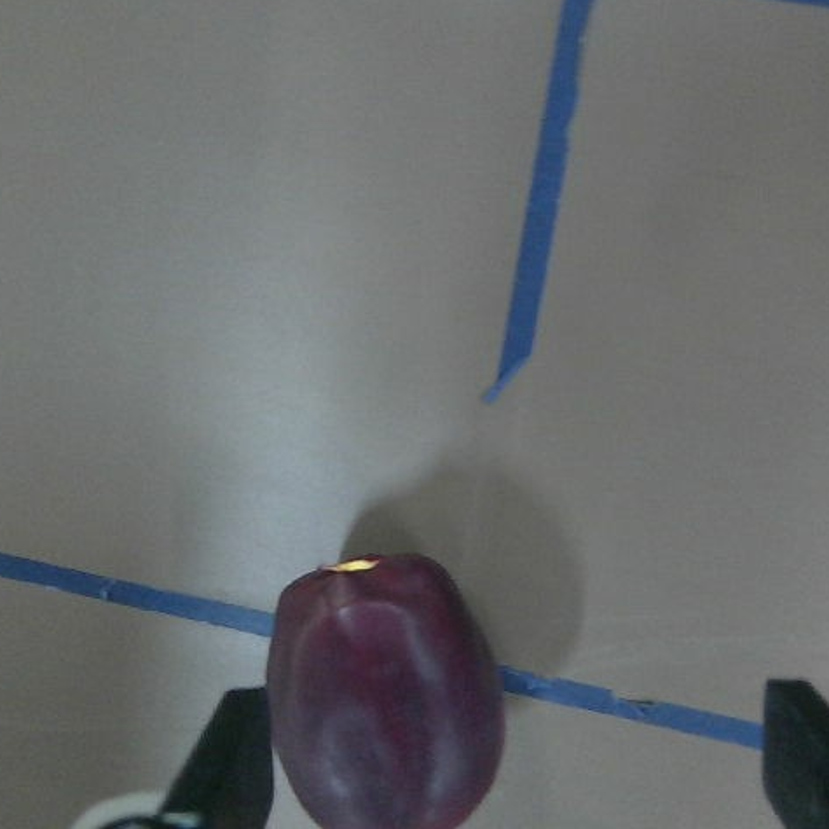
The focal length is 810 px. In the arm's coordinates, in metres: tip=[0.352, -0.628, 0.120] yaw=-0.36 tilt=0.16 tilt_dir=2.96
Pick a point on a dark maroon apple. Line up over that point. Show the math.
Dark maroon apple: pixel (381, 671)
Going straight down, the gripper lands at: (541, 529)
Offset right in the picture ≈ -0.042 m
Offset up in the picture ≈ -0.027 m
Picture right, in the arm's axes = (cos(yaw), sin(yaw)) = (cos(-0.36), sin(-0.36)) = (0.936, -0.352)
Picture up, in the arm's axes = (-sin(yaw), cos(yaw)) = (0.352, 0.936)
Move = offset right × picture right + offset up × picture up = -0.042 × (0.936, -0.352) + (-0.027) × (0.352, 0.936) = (-0.049, -0.010) m
Target = tip + move = (0.352, -0.628) + (-0.049, -0.010) = (0.303, -0.638) m
Distance to move = √((-0.049)² + (-0.010)²) = 0.050 m
Lined up to begin with (within 0.02 m)? 0.050 ≥ 0.02, so no
